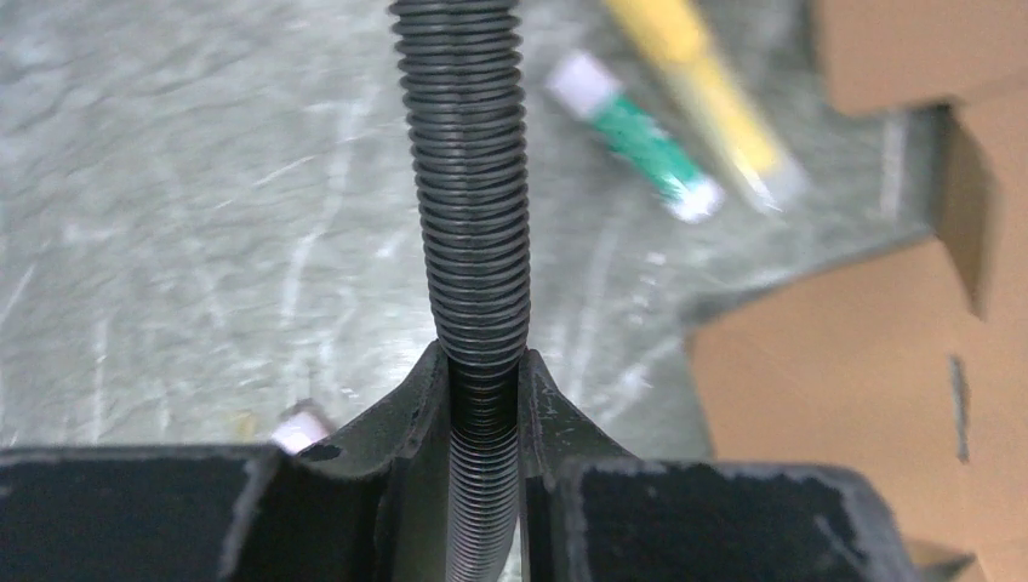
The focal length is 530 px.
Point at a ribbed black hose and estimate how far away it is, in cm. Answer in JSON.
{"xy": [458, 63], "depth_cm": 8.9}
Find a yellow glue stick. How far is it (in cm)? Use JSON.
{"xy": [662, 23], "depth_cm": 19.2}
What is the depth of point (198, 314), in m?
0.255
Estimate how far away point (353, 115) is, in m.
0.224
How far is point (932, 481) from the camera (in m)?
0.263
